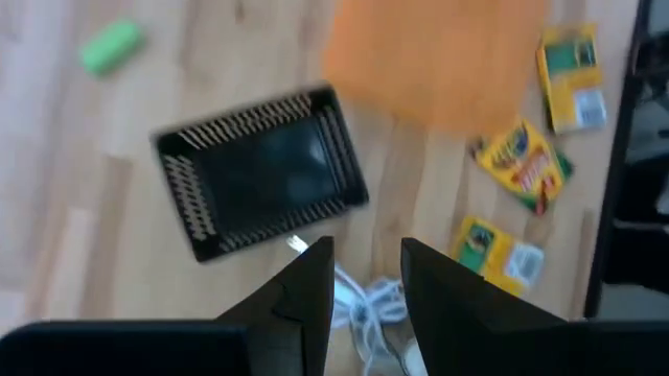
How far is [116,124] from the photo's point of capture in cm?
31.1

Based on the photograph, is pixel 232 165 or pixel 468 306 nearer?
pixel 468 306

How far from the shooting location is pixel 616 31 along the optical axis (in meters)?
0.40

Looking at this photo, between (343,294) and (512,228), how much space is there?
0.21 meters

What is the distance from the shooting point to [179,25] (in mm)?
318

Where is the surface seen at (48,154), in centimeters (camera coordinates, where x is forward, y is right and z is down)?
(30.2, -26.1, -3.4)

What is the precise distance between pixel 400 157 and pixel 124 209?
0.27 metres

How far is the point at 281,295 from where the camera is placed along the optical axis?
68 mm

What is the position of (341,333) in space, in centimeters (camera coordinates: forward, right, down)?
(34.8, 0.4, 14.7)

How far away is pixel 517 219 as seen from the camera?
38.1 cm

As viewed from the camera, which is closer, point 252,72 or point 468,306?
point 468,306

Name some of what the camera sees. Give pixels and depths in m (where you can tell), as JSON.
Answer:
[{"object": "white cord", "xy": [368, 313]}, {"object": "black basket", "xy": [261, 172], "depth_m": 0.329}]

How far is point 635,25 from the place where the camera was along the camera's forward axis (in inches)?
15.75

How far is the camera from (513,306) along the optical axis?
63 millimetres

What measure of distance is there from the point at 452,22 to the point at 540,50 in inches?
4.21

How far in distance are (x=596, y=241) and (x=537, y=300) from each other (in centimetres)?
10.2

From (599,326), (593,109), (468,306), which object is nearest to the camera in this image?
(599,326)

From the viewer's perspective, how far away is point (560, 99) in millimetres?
377
